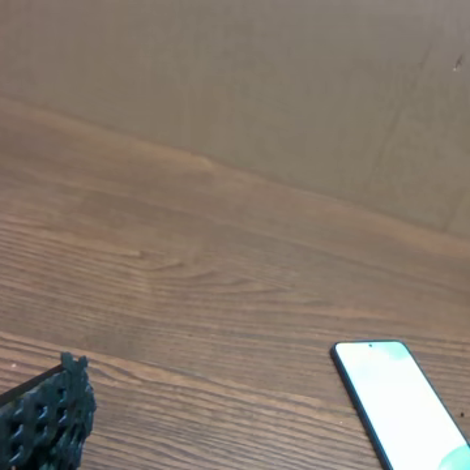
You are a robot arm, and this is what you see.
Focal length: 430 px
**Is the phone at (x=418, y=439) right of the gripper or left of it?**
right

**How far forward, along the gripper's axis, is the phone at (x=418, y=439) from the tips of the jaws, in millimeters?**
135

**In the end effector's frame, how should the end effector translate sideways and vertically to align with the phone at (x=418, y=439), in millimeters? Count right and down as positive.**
88, 190

